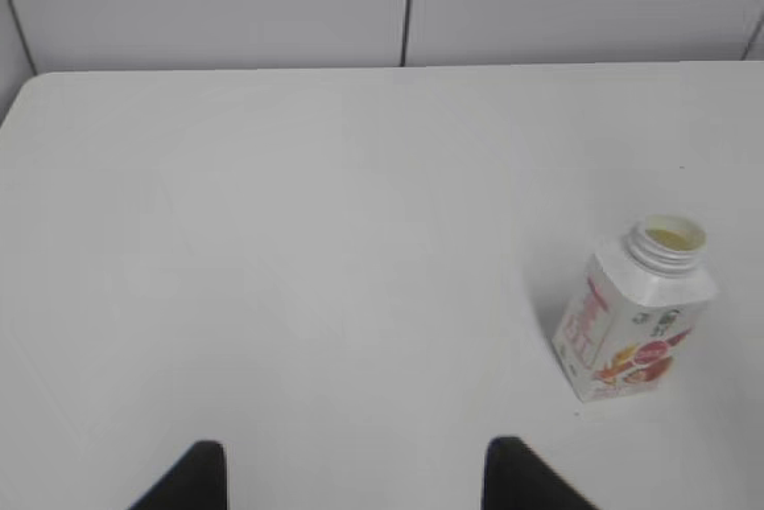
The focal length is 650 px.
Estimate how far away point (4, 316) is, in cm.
45.3
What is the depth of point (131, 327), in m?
0.447
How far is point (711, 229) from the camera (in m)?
0.514
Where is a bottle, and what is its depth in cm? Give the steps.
Position in the image: (631, 309)
Edge pixels: (577, 394), (689, 220)
Span in the image = √((689 − 577)² + (394 − 220)²) = 207 px
Real span ≈ 12.2 cm
Depth = focal length × real span / span in the image = 650 × 12.2 / 207 = 38.3 cm
